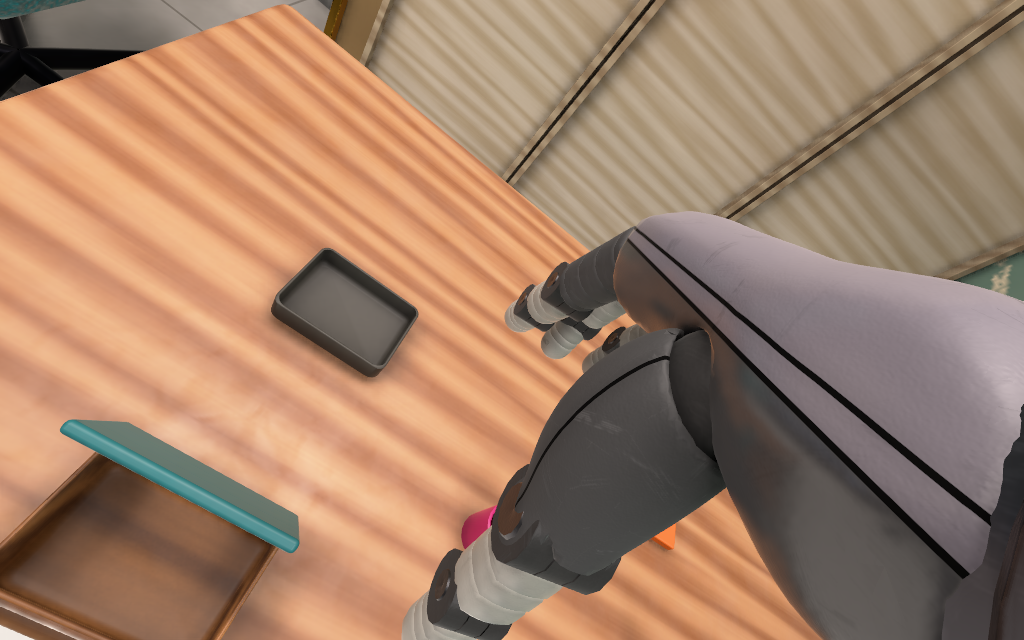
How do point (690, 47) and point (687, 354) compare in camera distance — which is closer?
point (687, 354)

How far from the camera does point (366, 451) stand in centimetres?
44.4

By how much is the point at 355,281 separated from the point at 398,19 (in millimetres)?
918

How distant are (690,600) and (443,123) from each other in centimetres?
118.6

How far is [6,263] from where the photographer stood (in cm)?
36.1

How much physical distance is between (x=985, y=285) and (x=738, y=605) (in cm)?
99.3

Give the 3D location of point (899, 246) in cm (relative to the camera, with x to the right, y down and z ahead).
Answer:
(92.5, -17.6, 113.4)

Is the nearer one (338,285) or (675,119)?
(338,285)

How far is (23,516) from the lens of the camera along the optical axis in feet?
0.999

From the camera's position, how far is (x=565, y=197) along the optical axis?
1.317 m

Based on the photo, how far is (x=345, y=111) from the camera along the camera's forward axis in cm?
64.3

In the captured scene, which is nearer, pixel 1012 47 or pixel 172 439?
pixel 172 439

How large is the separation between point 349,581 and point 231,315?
0.836 ft

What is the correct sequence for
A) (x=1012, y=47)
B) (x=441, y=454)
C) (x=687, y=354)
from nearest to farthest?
1. (x=687, y=354)
2. (x=441, y=454)
3. (x=1012, y=47)

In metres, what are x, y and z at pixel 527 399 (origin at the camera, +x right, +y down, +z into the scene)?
(0.019, 0.097, 0.582)

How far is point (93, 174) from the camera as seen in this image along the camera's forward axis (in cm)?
42.6

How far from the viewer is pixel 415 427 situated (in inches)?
19.01

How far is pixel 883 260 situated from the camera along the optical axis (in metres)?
1.168

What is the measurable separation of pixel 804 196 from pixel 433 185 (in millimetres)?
927

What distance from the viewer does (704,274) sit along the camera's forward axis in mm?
83

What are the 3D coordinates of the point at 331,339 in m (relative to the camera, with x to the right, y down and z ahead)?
(-0.170, 0.018, 0.448)

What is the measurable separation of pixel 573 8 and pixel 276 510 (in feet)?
3.568

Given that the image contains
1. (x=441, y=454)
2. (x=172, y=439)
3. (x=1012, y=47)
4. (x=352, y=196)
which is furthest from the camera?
(x=1012, y=47)
